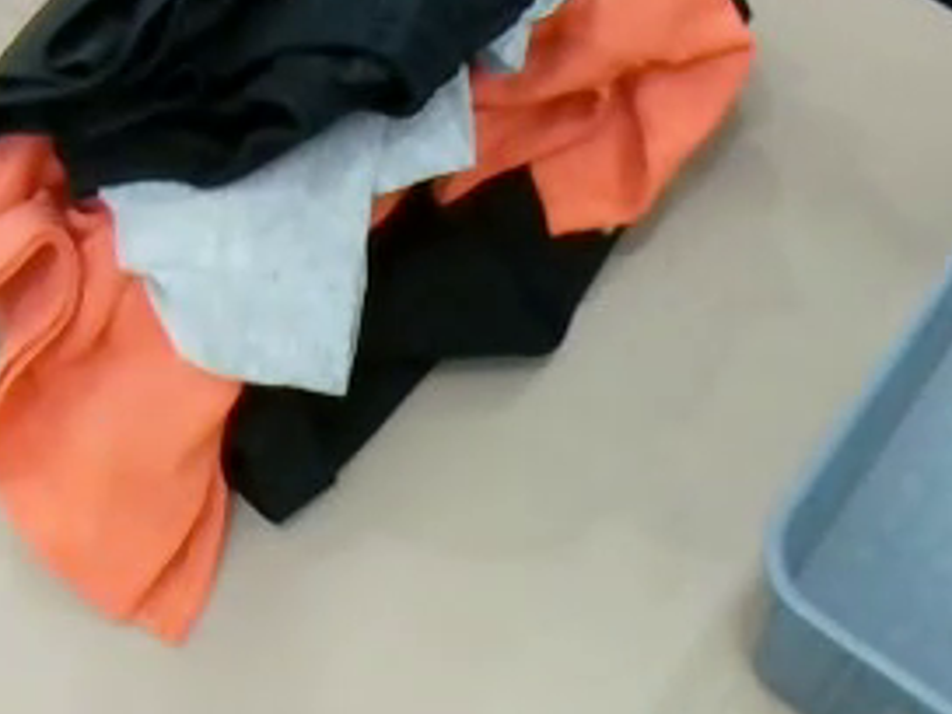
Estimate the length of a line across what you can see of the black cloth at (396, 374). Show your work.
True size ≈ 16.1 cm
Endpoints: (280, 519), (538, 197)
Size in the image = √((538 - 280)² + (519 - 197)²) = 413 px
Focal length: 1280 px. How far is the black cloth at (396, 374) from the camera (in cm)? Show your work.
Depth = focal length × true size / size in the image = 1280 × 16.1 / 413 = 49.9 cm
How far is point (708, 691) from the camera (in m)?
0.462
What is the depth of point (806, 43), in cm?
57.5
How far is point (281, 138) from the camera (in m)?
0.391
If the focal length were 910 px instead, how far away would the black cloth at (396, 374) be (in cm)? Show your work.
Depth = focal length × true size / size in the image = 910 × 16.1 / 413 = 35.5 cm
